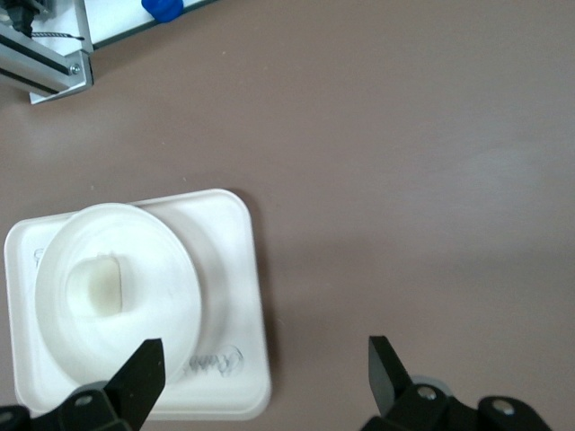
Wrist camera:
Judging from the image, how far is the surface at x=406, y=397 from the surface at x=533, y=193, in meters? Roughly 0.251 meters.
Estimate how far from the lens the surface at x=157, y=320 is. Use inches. I'd estimate 14.0 inches.
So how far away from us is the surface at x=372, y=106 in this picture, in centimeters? It's about 31.2 centimeters away.
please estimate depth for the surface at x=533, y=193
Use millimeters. I'd say 280 millimeters.
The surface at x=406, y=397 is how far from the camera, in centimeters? 10.3 centimeters.
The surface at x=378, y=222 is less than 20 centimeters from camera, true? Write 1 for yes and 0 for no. 0
